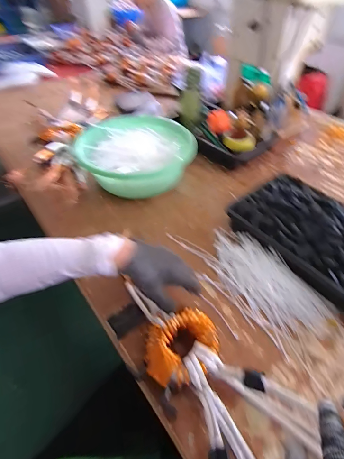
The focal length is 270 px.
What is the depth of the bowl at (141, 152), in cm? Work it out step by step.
Endpoints: (71, 154), (197, 154)
Actual size ≈ 36.2 cm
Size in the image = 197 - 71 = 126 px
Depth = focal length * actual size / size in the image = 270 * 36.2 / 126 = 77.6 cm
